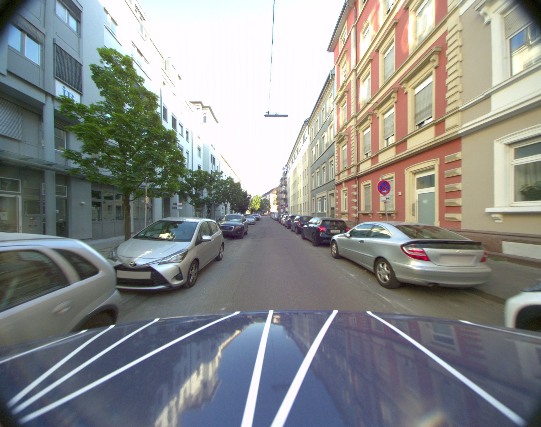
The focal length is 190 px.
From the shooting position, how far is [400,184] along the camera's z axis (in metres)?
9.51

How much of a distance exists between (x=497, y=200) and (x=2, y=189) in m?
19.2

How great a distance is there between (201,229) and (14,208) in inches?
439

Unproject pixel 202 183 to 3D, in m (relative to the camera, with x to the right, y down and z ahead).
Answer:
(-5.97, -2.74, 16.34)

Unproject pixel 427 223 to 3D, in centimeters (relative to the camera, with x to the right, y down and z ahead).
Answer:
(679, 34, 825)

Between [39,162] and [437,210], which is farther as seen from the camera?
[39,162]

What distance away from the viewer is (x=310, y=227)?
1033 cm

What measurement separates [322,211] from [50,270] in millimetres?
22480

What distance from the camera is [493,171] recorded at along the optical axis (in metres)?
5.60

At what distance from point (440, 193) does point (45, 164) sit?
16.1m

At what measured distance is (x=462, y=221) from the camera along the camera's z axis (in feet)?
21.4

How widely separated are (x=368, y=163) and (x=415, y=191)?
4.15 m

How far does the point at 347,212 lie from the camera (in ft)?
49.7

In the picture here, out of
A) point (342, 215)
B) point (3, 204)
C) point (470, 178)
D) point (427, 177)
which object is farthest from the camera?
point (342, 215)

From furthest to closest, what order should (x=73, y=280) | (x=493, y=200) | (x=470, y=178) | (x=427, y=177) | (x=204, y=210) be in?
(x=204, y=210) > (x=427, y=177) > (x=470, y=178) > (x=493, y=200) > (x=73, y=280)

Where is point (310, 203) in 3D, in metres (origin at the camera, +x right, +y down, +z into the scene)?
(5.81, -1.77, 28.36)

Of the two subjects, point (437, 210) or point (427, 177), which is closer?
point (437, 210)

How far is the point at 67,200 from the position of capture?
9626 mm

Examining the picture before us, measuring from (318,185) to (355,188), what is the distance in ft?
36.4

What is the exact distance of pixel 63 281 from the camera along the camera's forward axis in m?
1.79

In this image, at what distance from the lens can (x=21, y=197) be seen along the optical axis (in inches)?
309

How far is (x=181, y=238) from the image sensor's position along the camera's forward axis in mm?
5659

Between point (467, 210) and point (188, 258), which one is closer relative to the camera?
point (188, 258)
